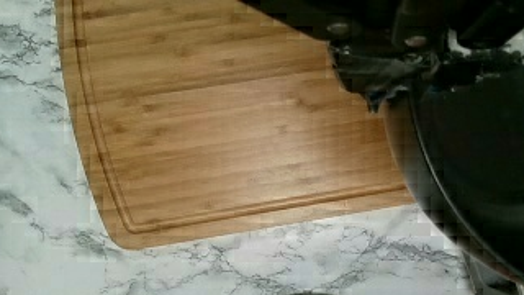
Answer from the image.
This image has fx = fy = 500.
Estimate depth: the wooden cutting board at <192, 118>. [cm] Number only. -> 45.7
